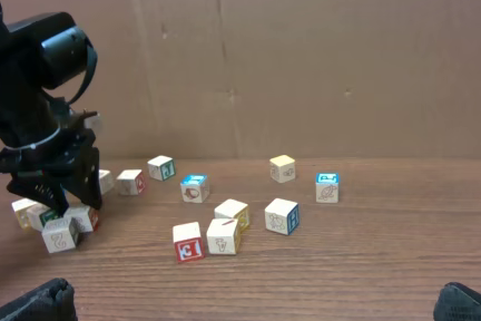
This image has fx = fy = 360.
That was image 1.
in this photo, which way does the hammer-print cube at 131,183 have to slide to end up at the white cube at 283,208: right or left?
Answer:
right
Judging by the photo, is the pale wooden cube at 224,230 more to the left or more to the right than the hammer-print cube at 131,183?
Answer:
right
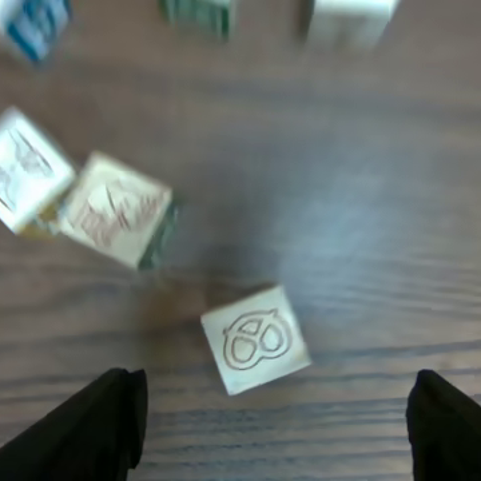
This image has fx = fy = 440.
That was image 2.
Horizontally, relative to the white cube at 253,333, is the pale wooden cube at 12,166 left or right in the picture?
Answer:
left
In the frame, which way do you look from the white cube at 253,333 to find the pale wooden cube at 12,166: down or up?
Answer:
up
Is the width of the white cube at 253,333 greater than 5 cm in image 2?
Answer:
no
